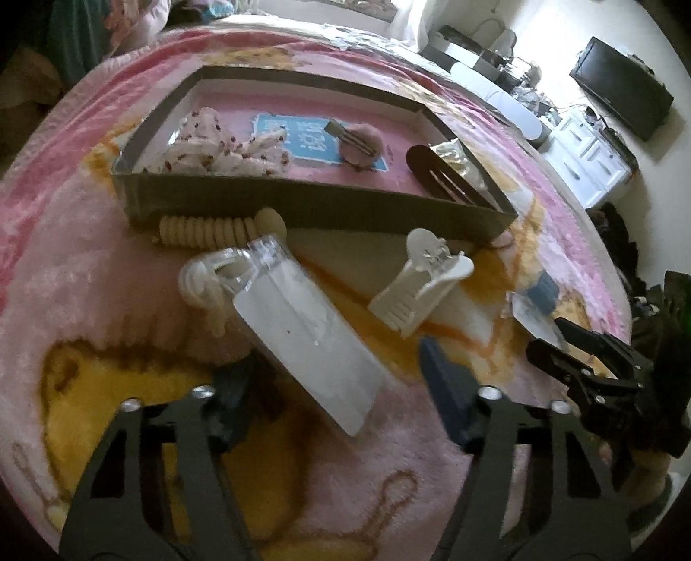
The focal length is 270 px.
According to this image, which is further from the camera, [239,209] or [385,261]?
[385,261]

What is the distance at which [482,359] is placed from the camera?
0.474ft

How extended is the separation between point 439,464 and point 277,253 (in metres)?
0.126

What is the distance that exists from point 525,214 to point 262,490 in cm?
41.1

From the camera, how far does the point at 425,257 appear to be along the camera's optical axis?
0.135 m

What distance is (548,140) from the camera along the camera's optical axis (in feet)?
3.798

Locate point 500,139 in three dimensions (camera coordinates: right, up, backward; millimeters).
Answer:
(380, 334, -510)

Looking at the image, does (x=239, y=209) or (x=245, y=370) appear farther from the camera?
(x=239, y=209)

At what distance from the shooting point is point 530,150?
0.675 meters

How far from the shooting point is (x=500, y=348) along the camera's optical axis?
15.6 cm

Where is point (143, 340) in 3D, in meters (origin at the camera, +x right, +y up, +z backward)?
(-0.093, -0.030, -0.094)

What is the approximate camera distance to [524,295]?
187 millimetres

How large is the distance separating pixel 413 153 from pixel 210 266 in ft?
0.702

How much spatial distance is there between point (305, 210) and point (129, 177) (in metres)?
0.100

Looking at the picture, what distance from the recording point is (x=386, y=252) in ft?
0.564

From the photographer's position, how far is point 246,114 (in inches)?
8.61

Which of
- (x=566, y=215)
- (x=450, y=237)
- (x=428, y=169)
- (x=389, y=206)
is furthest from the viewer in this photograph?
(x=566, y=215)
